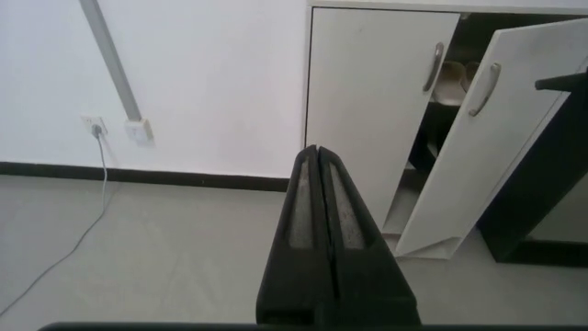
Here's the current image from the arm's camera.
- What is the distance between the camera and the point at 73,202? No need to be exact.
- 1089 millimetres
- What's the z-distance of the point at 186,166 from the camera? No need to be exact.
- 1092 millimetres
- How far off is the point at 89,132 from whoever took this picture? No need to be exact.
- 1011 millimetres
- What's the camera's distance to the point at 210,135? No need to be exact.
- 992 millimetres
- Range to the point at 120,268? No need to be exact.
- 927 millimetres
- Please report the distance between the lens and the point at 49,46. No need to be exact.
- 816 millimetres
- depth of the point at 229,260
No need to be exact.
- 947 millimetres
